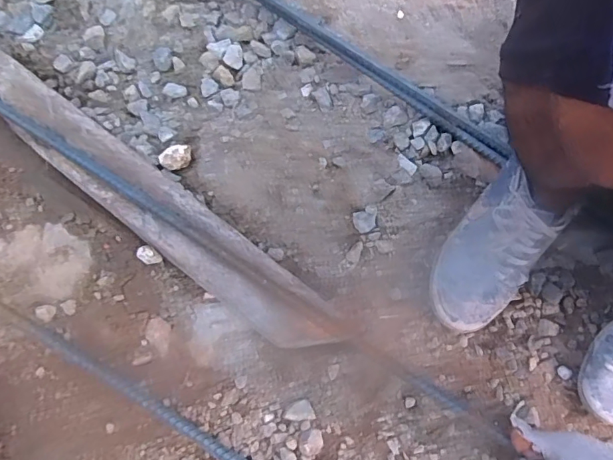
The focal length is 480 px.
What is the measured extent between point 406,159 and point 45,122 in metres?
0.465

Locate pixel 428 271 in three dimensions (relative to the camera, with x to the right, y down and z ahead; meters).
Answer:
(0.158, 0.053, 0.598)

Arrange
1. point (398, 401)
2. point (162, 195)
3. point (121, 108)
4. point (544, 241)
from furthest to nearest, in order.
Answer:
point (121, 108)
point (162, 195)
point (398, 401)
point (544, 241)

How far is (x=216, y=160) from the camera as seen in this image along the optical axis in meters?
0.659

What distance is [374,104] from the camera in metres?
0.661

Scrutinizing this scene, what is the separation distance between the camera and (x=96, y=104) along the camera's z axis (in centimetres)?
71.5

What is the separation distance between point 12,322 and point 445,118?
0.594 meters

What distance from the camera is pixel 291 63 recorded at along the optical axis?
2.275 ft

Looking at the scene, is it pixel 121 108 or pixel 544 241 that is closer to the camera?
pixel 544 241

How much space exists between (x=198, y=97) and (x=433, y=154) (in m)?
0.334

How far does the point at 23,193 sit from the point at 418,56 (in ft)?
1.854

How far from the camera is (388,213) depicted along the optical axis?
62.5 cm

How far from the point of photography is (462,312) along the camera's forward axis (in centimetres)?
54.7

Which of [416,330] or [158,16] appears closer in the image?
[416,330]

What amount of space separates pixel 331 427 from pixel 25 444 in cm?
35.0

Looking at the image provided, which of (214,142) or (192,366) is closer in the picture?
(192,366)

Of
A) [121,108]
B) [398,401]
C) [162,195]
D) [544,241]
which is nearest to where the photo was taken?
[544,241]

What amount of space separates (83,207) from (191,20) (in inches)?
11.88

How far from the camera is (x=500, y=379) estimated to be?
0.554m

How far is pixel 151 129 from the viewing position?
27.08 inches

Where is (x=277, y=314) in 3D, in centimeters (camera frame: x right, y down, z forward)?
(-3.0, 9.7, 55.7)

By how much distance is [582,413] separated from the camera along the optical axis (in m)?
0.535

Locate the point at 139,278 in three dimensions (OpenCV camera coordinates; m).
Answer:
(-0.202, 0.062, 0.634)
